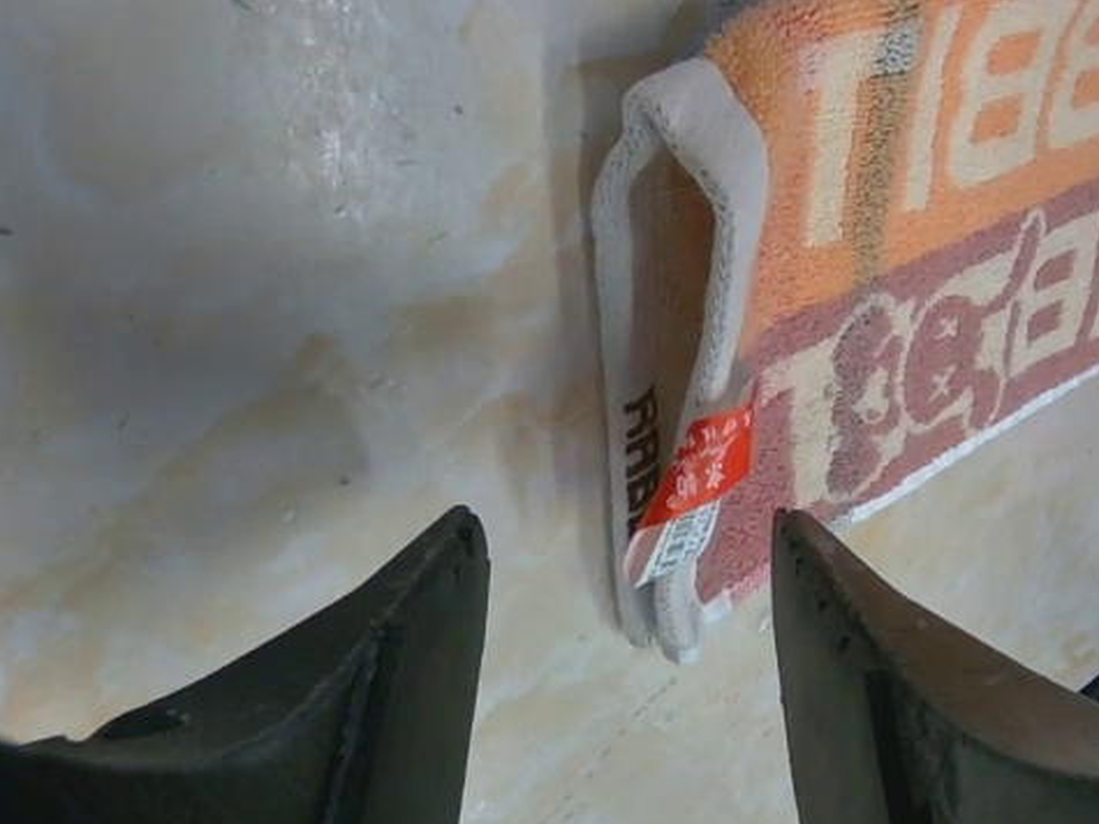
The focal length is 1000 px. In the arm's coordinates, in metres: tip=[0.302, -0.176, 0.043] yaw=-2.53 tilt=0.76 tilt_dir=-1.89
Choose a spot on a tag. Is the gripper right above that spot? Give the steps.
Tag: pixel (709, 466)
Where the gripper would land: (504, 449)
Gap right in the image ~ 0.024 m
Gap up in the image ~ 0.001 m
Image right, in the arm's axes = (cos(yaw), sin(yaw)) = (cos(-2.53), sin(-2.53)) = (-0.819, -0.574)
Image up, in the arm's axes = (-sin(yaw), cos(yaw)) = (0.574, -0.819)
Move = gap right * image right + gap up * image up = 0.024 * (-0.819, -0.574) + 0.001 * (0.574, -0.819) = (-0.019, -0.015) m
New position = tip + move = (0.302, -0.176) + (-0.019, -0.015) = (0.283, -0.191) m
Length of the move = sqrt((-0.019)**2 + (-0.015)**2) = 0.024 m
Lined up (within 0.02 m)? 0.024 >= 0.02, so no
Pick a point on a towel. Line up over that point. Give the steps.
Towel: pixel (996, 142)
Where the gripper would land: (504, 449)
Gap right in the image ~ 0.125 m
Gap up in the image ~ 0.039 m
Image right, in the arm's axes = (cos(yaw), sin(yaw)) = (cos(-2.53), sin(-2.53)) = (-0.819, -0.574)
Image up, in the arm's axes = (-sin(yaw), cos(yaw)) = (0.574, -0.819)
Move = gap right * image right + gap up * image up = 0.125 * (-0.819, -0.574) + 0.039 * (0.574, -0.819) = (-0.080, -0.104) m
New position = tip + move = (0.302, -0.176) + (-0.080, -0.104) = (0.222, -0.280) m
Length of the move = sqrt((-0.080)**2 + (-0.104)**2) = 0.131 m
Lined up before moving (within 0.02 m)? 0.131 >= 0.02, so no
